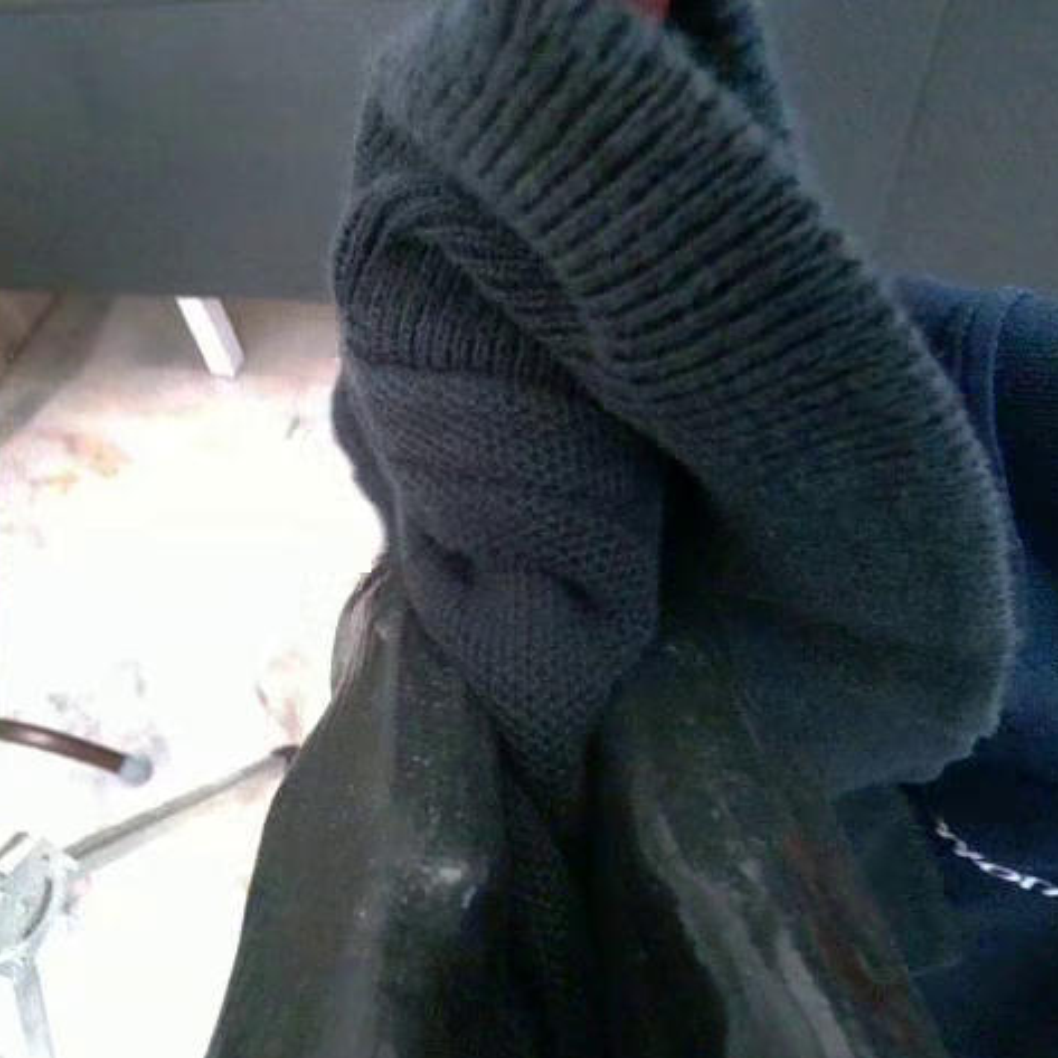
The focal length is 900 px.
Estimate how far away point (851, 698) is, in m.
0.09
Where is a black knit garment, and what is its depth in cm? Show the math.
Position in the image: (629, 379)
Edges: (402, 568), (959, 411)
Apparent span = √((959 − 402)² + (568 − 411)²) = 579 px
Physical span ≈ 4.1 cm
Depth = focal length × physical span / apparent span = 900 × 4.1 / 579 = 6.4 cm
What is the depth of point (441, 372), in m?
0.07
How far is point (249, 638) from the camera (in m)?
0.92
